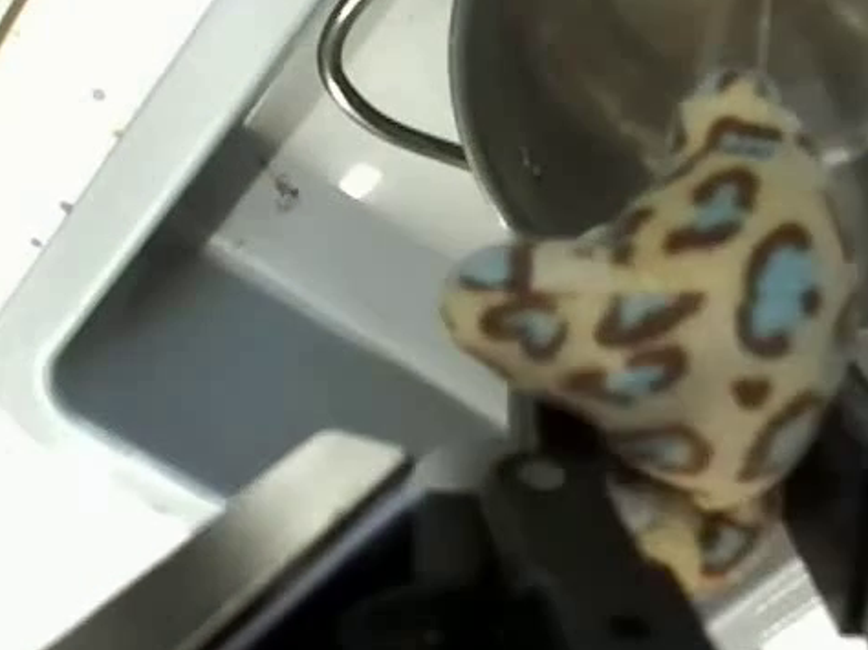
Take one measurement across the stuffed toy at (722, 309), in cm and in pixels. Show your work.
True span ≈ 3.4 cm
Edges: (593, 427), (834, 208)
Span in pixels = √((834 - 593)² + (427 - 208)²) = 326 px
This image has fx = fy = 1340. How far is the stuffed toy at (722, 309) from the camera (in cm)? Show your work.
Distance = focal length × true span / span in pixels = 1340 × 3.4 / 326 = 14.0 cm
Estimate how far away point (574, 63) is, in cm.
28.3
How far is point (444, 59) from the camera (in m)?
0.278
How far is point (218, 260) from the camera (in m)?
0.357
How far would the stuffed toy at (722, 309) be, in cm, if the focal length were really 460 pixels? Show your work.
Distance = focal length × true span / span in pixels = 460 × 3.4 / 326 = 4.8 cm
